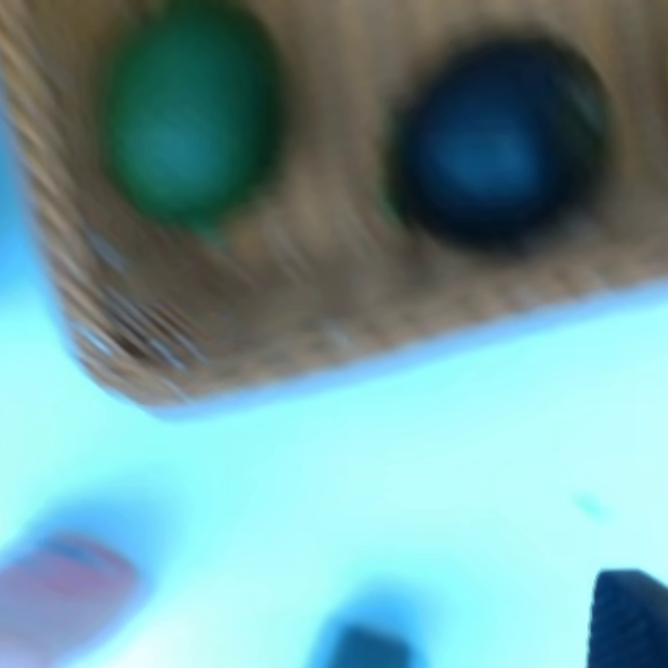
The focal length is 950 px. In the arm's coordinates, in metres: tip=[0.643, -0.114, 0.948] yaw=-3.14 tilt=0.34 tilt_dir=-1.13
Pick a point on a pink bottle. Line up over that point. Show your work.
Pink bottle: pixel (49, 607)
Going straight down, the gripper lands at: (349, 422)
Gap right in the image ≈ -0.095 m
Gap up in the image ≈ -0.057 m
Image right, in the arm's axes = (cos(yaw), sin(yaw)) = (cos(-3.14), sin(-3.14)) = (-1.000, -0.002)
Image up, in the arm's axes = (-sin(yaw), cos(yaw)) = (0.002, -1.000)
Move = gap right × image right + gap up × image up = -0.095 × (-1.000, -0.002) + (-0.057) × (0.002, -1.000) = (0.095, 0.057) m
Goal = tip + move = (0.643, -0.114) + (0.095, 0.057) = (0.738, -0.057) m
Length of the move = √(0.095² + 0.057²) = 0.111 m
Already lined up (within 0.02 m)? 0.111 ≥ 0.02, so no
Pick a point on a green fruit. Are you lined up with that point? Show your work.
Green fruit: pixel (191, 119)
Going straight down, the gripper lands at: (349, 422)
Gap right in the image ≈ -0.042 m
Gap up in the image ≈ 0.094 m
Image right, in the arm's axes = (cos(yaw), sin(yaw)) = (cos(-3.14), sin(-3.14)) = (-1.000, -0.002)
Image up, in the arm's axes = (-sin(yaw), cos(yaw)) = (0.002, -1.000)
Move = gap right × image right + gap up × image up = -0.042 × (-1.000, -0.002) + 0.094 × (0.002, -1.000) = (0.042, -0.094) m
Goal = tip + move = (0.643, -0.114) + (0.042, -0.094) = (0.685, -0.208) m
Length of the move = √(0.042² + (-0.094)²) = 0.103 m
Lined up (within 0.02 m)? 0.103 ≥ 0.02, so no
